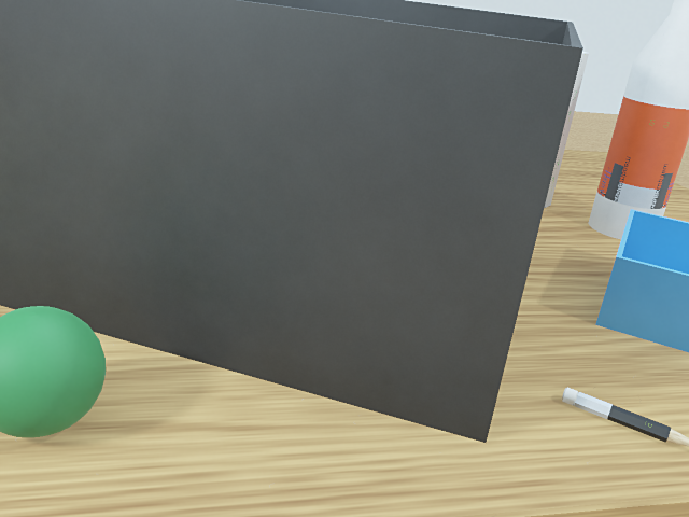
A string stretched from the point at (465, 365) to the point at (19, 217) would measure 29.7 cm.
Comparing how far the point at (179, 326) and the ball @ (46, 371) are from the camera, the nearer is the ball @ (46, 371).
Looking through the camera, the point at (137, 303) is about 42.0 cm away.
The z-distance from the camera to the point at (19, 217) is 42.4 cm.
